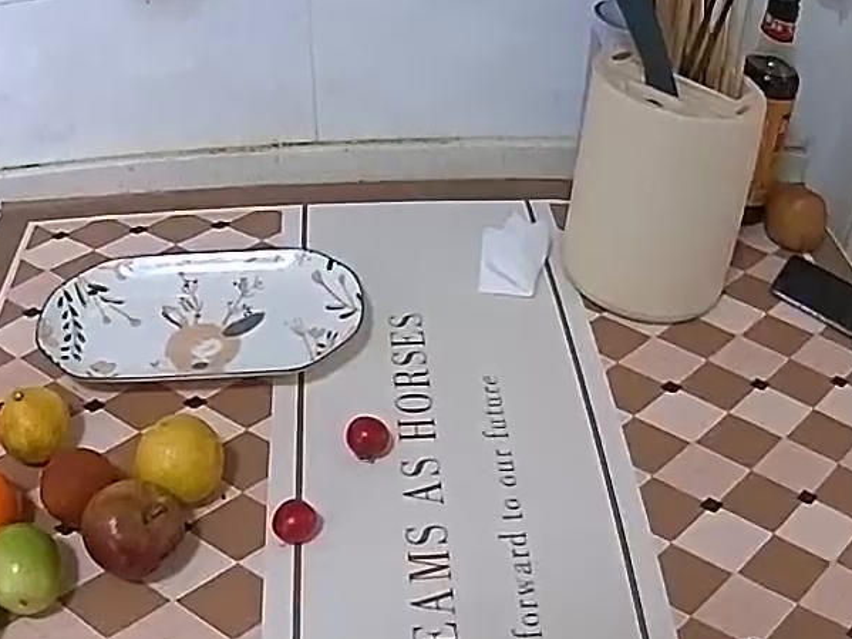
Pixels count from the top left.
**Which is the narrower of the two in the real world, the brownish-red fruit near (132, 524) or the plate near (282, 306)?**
brownish-red fruit

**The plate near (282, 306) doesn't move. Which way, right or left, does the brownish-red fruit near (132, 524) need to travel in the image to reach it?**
right

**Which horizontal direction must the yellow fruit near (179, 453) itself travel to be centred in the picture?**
right

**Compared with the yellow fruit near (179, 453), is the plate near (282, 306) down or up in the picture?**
up

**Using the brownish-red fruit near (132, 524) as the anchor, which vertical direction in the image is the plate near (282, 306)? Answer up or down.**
up

